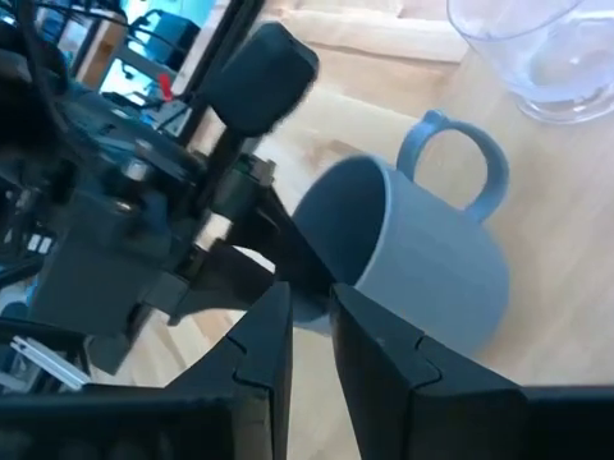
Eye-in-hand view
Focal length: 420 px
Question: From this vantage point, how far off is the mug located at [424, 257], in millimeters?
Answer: 175

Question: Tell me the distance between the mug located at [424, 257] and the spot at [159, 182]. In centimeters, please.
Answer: 11.3

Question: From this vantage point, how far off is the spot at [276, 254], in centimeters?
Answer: 19.7

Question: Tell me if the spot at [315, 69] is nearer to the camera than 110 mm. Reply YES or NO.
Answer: NO.

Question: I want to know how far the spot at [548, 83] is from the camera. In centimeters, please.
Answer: 24.3

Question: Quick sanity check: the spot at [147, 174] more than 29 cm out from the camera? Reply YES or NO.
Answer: NO.

